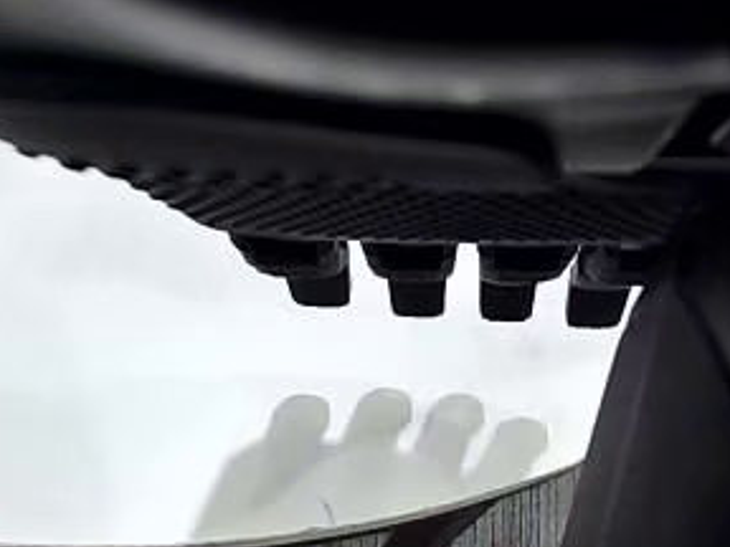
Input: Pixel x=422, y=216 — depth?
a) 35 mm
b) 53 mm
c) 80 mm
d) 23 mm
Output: c
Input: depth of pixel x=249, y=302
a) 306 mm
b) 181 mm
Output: a
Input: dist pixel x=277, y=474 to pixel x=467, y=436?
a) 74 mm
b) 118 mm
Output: a
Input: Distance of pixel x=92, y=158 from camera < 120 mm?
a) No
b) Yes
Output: b
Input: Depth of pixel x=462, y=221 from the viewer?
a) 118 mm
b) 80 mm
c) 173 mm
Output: b
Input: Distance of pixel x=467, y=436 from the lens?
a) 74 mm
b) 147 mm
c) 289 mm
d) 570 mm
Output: c
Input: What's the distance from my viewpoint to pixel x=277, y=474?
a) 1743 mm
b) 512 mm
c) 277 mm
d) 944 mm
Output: c
